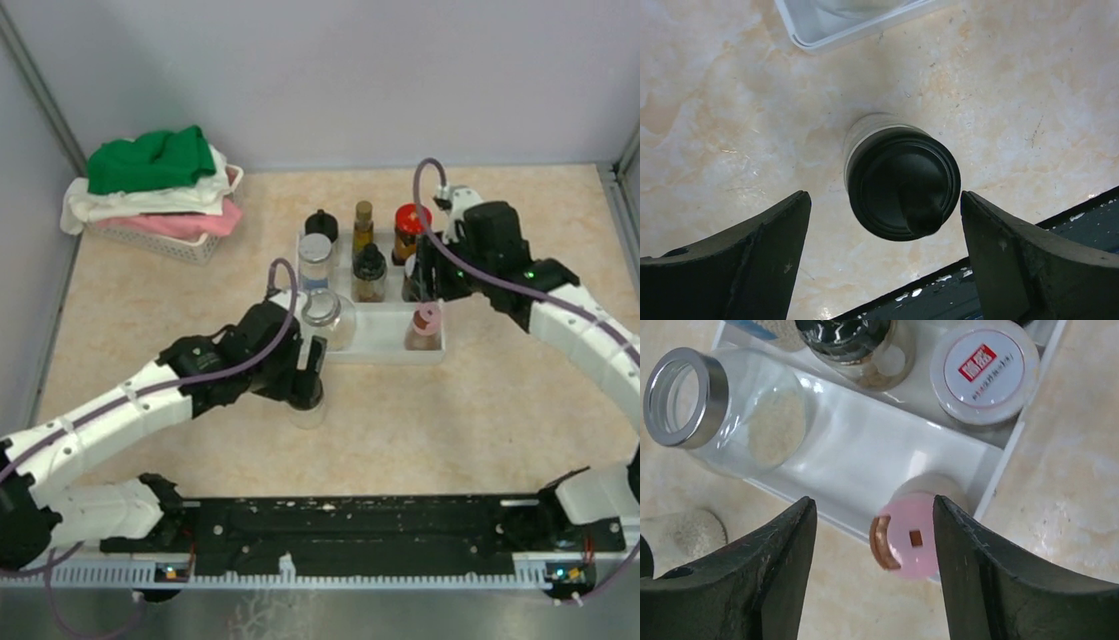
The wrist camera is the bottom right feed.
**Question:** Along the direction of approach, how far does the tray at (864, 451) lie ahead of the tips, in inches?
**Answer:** The tray at (864, 451) is 5.1 in ahead.

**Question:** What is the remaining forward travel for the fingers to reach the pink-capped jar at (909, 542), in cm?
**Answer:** About 1.1 cm along the axis.

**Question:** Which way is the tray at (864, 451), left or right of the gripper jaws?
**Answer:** Left.

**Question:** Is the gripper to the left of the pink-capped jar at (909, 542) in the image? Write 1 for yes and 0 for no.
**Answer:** 1

